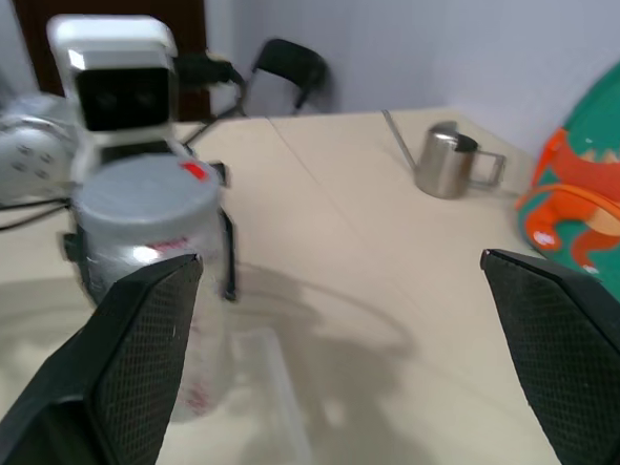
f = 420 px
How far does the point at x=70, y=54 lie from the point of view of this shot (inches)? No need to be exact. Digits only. 7
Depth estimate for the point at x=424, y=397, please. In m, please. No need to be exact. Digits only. 0.31
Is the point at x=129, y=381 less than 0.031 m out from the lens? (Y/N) N.
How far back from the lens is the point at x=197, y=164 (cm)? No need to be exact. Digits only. 19
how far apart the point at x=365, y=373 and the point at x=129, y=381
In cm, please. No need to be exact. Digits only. 28
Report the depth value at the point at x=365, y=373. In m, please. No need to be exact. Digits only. 0.32
